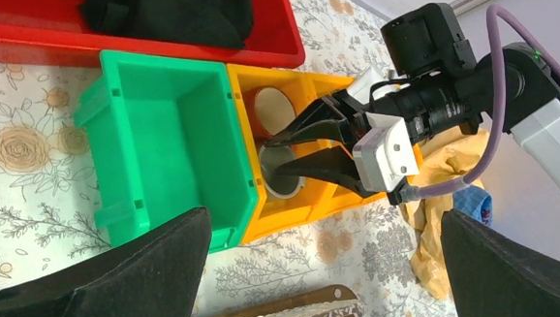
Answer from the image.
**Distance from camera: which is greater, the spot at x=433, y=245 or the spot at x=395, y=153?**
the spot at x=433, y=245

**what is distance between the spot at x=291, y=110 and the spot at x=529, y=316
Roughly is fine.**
44 cm

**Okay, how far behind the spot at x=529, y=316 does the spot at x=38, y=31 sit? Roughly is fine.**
24 cm

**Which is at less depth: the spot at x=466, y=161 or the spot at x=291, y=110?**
the spot at x=291, y=110

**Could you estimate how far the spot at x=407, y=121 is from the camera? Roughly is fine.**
38 cm

